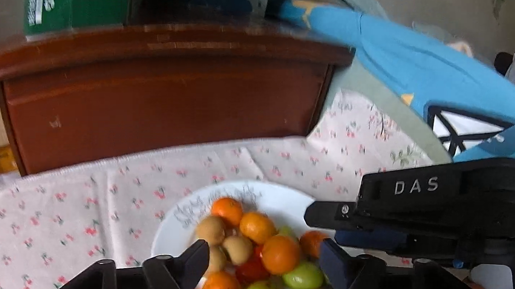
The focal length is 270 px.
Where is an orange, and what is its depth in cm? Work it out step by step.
Position in the image: (280, 253)
Endpoints: (262, 262), (300, 245)
Span in pixels = sqrt((300 - 262)^2 + (262 - 245)^2) = 42 px
Physical span: about 3.4 cm
Distance = focal length * physical span / span in pixels = 270 * 3.4 / 42 = 21.9 cm
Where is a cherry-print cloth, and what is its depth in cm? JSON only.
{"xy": [67, 219], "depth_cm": 22.2}
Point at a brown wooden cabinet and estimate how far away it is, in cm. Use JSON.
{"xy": [165, 104], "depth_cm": 28.9}
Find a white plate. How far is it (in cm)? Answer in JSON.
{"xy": [179, 240], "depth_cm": 23.1}
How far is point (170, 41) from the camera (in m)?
0.228
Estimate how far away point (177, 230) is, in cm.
23.7
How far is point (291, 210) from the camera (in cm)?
29.7
